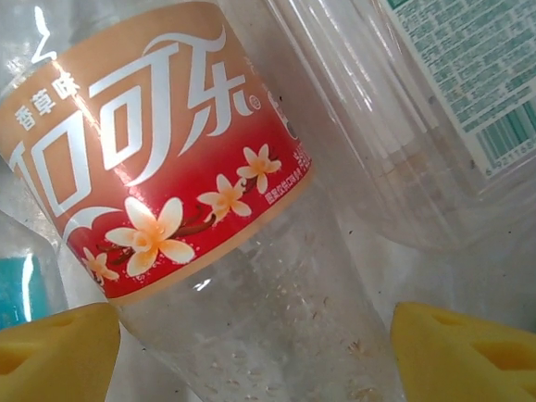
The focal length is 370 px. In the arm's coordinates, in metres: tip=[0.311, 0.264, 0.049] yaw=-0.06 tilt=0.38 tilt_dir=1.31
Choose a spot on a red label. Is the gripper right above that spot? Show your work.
Red label: pixel (148, 140)
Going straight down, the gripper lands at: (245, 272)
Error right in the picture ≈ -0.021 m
Error up in the picture ≈ 0.045 m
Picture right, in the arm's axes = (cos(yaw), sin(yaw)) = (cos(-0.06), sin(-0.06)) = (0.998, -0.060)
Picture up, in the arm's axes = (-sin(yaw), cos(yaw)) = (0.060, 0.998)
Move = error right * picture right + error up * picture up = -0.021 * (0.998, -0.060) + 0.045 * (0.060, 0.998) = (-0.018, 0.046) m
Target = tip + move = (0.311, 0.264) + (-0.018, 0.046) = (0.293, 0.310) m
Length of the move = sqrt((-0.018)^2 + 0.046^2) = 0.049 m
Lined up (within 0.02 m)? 0.049 >= 0.02, so no
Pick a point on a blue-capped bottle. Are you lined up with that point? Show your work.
Blue-capped bottle: pixel (8, 281)
Going straight down, the gripper lands at: (245, 272)
Error right in the picture ≈ -0.082 m
Error up in the picture ≈ 0.000 m
Picture right, in the arm's axes = (cos(yaw), sin(yaw)) = (cos(-0.06), sin(-0.06)) = (0.998, -0.060)
Picture up, in the arm's axes = (-sin(yaw), cos(yaw)) = (0.060, 0.998)
Move = error right * picture right + error up * picture up = -0.082 * (0.998, -0.060) + 0.000 * (0.060, 0.998) = (-0.082, 0.005) m
Target = tip + move = (0.311, 0.264) + (-0.082, 0.005) = (0.229, 0.269) m
Length of the move = sqrt((-0.082)^2 + 0.005^2) = 0.082 m
Lined up (within 0.02 m)? 0.082 >= 0.02, so no
